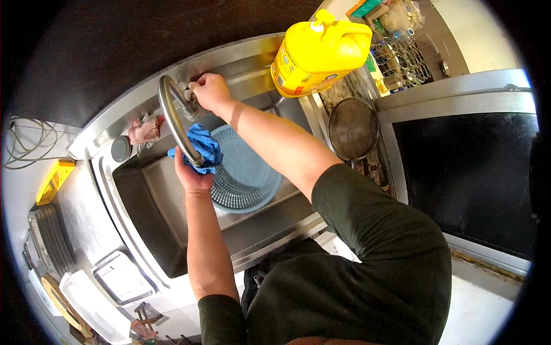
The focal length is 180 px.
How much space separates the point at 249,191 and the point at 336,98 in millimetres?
505

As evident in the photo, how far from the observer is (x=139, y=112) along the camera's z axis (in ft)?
1.177

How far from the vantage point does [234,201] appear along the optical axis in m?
0.683

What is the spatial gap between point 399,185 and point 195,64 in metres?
0.776

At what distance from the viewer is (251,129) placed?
12.44 inches

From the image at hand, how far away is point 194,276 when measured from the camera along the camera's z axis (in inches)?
10.76

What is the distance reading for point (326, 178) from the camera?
0.248 m

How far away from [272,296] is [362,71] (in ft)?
2.439

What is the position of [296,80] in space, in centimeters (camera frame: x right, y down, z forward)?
(4.9, -22.4, 37.0)

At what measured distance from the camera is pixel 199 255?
294mm

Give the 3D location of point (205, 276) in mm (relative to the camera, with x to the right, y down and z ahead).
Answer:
(-131, 187, 274)

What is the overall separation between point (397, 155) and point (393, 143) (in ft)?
0.149

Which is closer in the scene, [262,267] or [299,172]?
[299,172]

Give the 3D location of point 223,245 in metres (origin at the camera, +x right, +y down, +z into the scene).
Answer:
(-0.107, 0.144, 0.338)

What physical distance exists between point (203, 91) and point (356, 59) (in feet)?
1.134

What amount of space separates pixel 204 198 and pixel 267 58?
16.89 inches

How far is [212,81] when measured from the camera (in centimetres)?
32.4

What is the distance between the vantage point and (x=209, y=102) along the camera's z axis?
1.078 feet

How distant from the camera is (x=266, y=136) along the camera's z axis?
1.005ft
